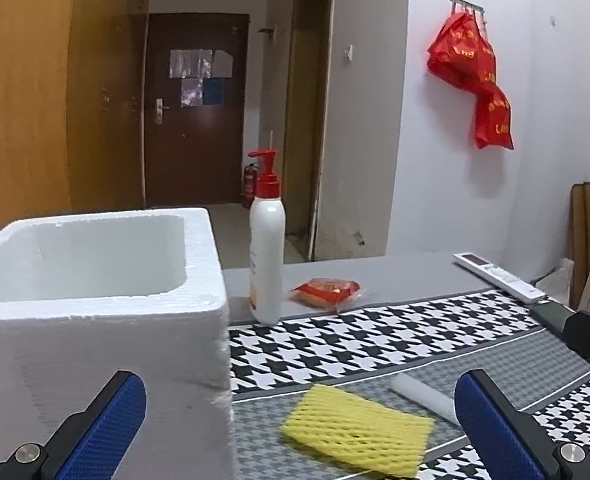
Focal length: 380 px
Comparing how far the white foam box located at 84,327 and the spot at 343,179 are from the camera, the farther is the spot at 343,179.
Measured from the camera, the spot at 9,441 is 14.3 centimetres away.
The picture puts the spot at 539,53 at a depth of 146.7 centimetres.
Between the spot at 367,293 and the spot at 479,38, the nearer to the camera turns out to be the spot at 367,293.
